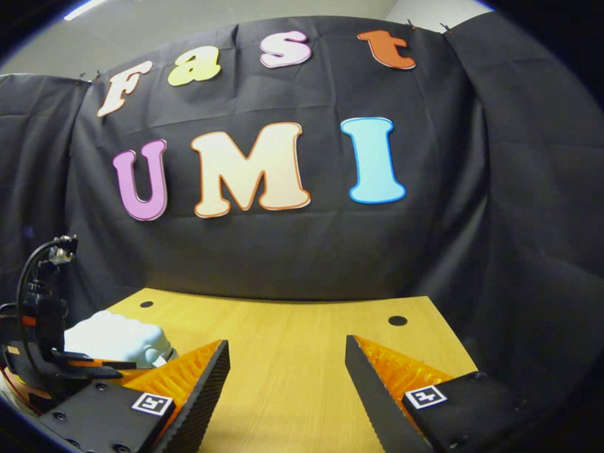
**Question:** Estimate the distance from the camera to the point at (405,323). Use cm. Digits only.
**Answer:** 55.7

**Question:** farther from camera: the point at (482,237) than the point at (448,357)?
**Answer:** Yep.

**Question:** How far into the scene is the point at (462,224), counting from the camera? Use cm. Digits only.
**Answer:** 69.2

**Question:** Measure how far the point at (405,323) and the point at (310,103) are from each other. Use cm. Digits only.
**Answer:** 79.2

